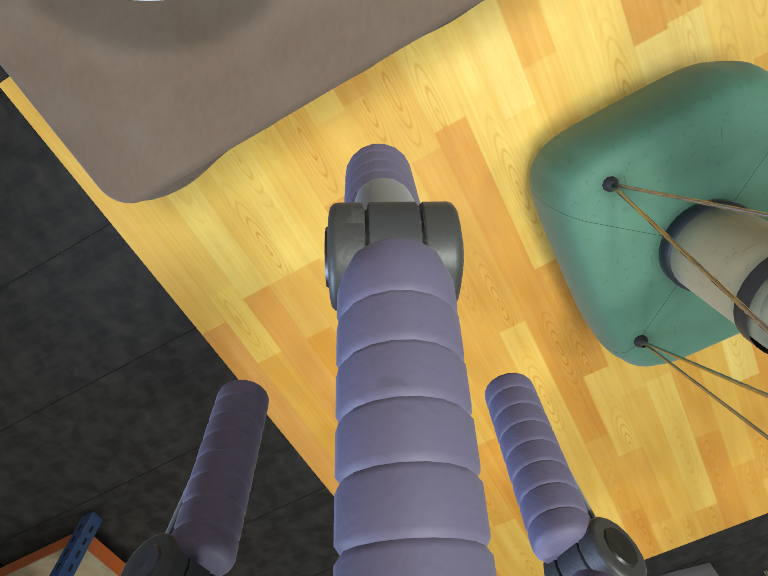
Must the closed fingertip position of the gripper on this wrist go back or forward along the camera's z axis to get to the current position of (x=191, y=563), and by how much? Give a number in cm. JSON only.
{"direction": "back", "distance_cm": 2.5}

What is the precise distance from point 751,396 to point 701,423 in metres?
0.14

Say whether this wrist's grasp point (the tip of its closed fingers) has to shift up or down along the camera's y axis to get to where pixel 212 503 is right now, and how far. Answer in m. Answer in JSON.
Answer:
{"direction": "down", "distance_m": 0.029}

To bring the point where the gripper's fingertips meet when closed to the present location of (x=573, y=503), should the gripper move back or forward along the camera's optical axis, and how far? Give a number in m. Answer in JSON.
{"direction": "back", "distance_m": 0.018}

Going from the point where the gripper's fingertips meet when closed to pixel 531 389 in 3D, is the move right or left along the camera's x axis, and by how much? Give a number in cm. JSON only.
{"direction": "right", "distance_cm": 4.0}

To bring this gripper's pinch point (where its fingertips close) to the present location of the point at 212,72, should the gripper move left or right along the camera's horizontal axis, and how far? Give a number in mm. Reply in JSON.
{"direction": "left", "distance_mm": 108}

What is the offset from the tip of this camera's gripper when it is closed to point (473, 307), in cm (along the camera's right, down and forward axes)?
(21.0, 3.0, 111.1)

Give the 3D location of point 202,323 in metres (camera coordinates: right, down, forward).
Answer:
(-0.416, 0.081, 1.223)

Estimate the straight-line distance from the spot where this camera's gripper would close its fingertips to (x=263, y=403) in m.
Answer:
0.04

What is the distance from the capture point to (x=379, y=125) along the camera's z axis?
105.4 centimetres

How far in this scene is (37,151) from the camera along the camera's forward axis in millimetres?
1043

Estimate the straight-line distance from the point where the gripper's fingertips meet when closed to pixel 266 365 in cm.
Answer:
119.7

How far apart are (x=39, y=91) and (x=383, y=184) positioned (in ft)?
1.15

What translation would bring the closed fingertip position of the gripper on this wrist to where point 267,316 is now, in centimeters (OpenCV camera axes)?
(-26.6, 5.0, 109.4)

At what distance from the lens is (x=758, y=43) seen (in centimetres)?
102.4

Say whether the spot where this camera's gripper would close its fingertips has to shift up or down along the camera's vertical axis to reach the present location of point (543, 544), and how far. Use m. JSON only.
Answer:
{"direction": "down", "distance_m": 0.037}

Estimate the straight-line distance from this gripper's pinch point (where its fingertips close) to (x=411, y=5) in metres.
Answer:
0.27

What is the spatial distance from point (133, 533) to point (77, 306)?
0.72m

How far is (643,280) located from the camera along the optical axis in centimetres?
100.9

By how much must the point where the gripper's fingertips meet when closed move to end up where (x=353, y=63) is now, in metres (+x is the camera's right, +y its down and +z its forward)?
(-0.018, -0.159, 0.210)
